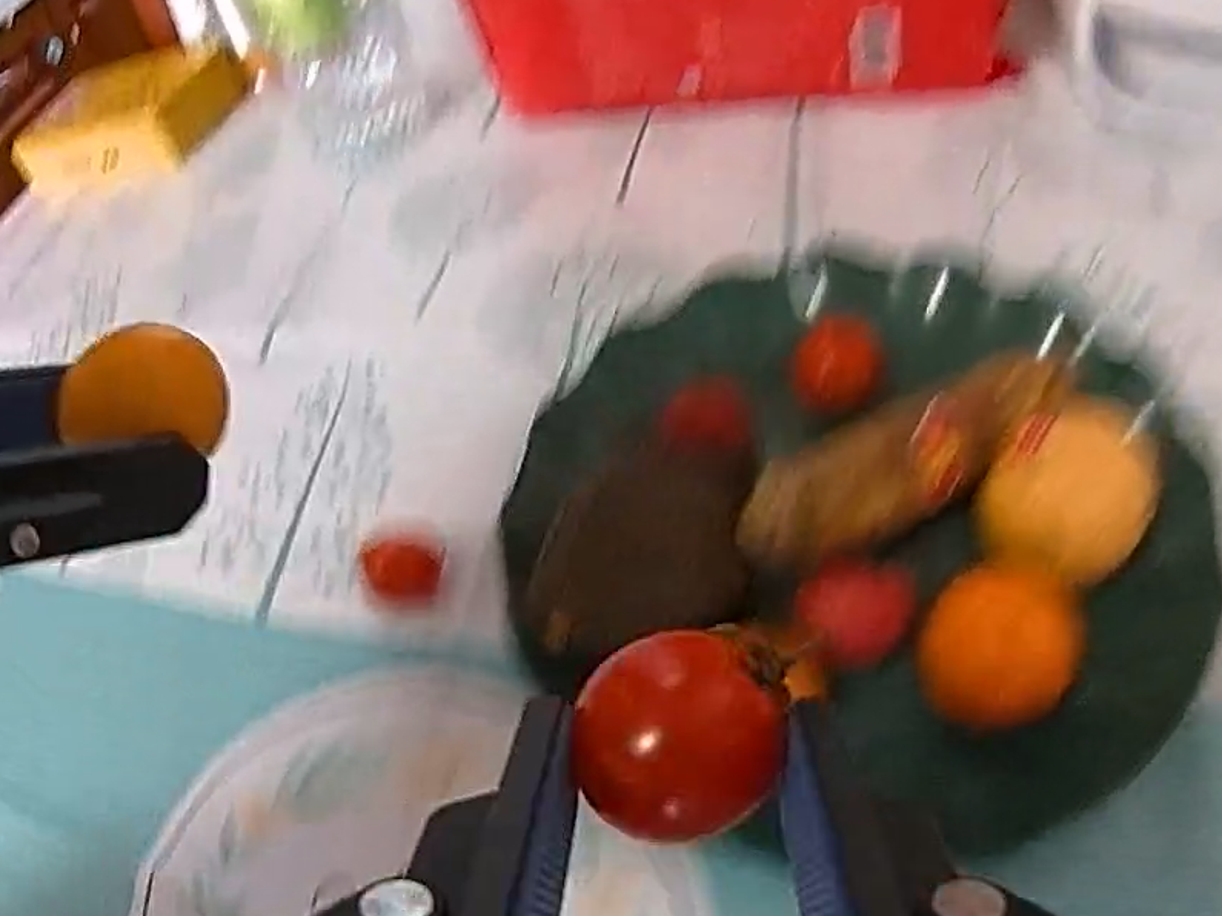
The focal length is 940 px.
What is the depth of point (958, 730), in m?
0.262
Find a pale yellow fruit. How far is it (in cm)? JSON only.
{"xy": [1070, 492], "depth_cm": 25.9}
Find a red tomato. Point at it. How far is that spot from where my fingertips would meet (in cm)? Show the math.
Where the fingertips would meet: at (684, 738), depth ≈ 12.9 cm
Red tomato: at (683, 733), depth ≈ 11.0 cm
Ahead = object depth − fingertip depth = 11.0 − 12.9 = -1.9 cm
Right of the fingertips ≈ 0.0 cm
Down from the fingertips ≈ -0.6 cm
Straight-line distance = √(ahead² + right² + down²) = √((-1.9)² + 0.0² + (-0.6)²) = 2.0 cm
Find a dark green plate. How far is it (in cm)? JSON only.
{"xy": [1182, 653], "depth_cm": 24.5}
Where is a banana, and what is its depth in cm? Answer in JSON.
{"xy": [898, 469], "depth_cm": 27.5}
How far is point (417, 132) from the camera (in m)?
0.526
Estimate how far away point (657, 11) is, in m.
0.430
